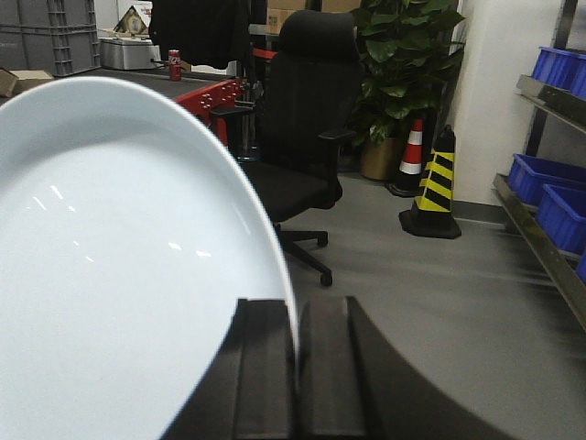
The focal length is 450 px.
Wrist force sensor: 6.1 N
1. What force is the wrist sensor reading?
The wrist force sensor reads 6.1 N.
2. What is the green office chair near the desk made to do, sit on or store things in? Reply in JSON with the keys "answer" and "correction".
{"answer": "sit on", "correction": "The office chair is black, not green."}
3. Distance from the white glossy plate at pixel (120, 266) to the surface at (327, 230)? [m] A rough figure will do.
roughly 2.4 m
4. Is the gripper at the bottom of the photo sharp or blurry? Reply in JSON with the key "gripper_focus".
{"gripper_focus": "blurry"}
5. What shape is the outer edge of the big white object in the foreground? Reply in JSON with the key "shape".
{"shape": "rounded"}
